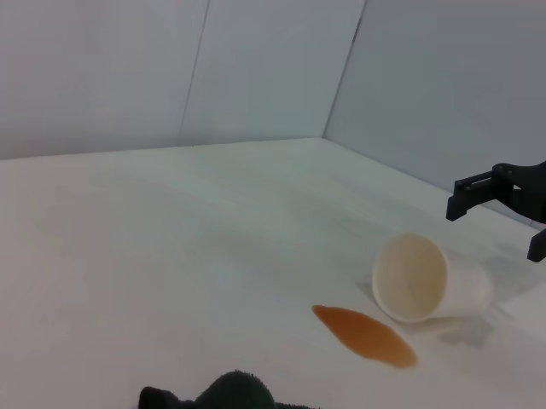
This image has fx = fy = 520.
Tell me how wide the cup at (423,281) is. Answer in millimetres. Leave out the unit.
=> 66
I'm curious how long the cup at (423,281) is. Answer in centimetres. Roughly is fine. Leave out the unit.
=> 10
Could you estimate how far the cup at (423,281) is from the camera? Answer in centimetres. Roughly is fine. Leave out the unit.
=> 44
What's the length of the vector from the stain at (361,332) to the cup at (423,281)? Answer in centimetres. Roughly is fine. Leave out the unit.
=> 8
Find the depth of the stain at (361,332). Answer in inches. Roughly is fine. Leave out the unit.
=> 15
